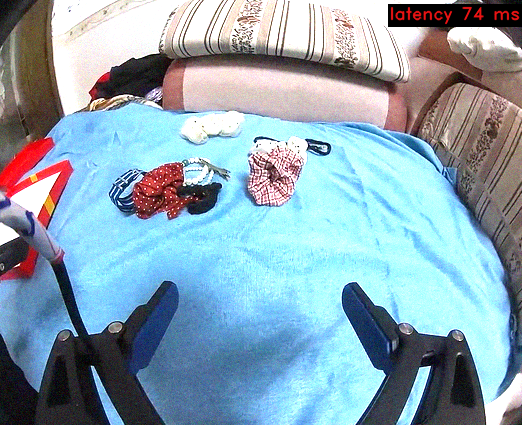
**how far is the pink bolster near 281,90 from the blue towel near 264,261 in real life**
The distance separating the blue towel near 264,261 and the pink bolster near 281,90 is roughly 0.495 metres.

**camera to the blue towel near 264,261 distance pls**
The depth of the blue towel near 264,261 is 0.219 metres.

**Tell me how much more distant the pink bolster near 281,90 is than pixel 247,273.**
With pixel 247,273 set to zero depth, the pink bolster near 281,90 sits at 0.308 metres.

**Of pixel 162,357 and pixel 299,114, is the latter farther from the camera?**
Yes

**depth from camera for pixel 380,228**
The range from the camera to pixel 380,228 is 0.259 metres.

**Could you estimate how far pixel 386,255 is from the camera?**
Pixel 386,255 has a depth from the camera of 0.229 metres.

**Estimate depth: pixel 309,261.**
The photo places pixel 309,261 at a depth of 0.223 metres.

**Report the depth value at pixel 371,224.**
The estimated depth of pixel 371,224 from the camera is 0.265 metres.

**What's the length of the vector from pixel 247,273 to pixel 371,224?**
Taking depth into account, pixel 247,273 and pixel 371,224 are 0.183 metres apart.

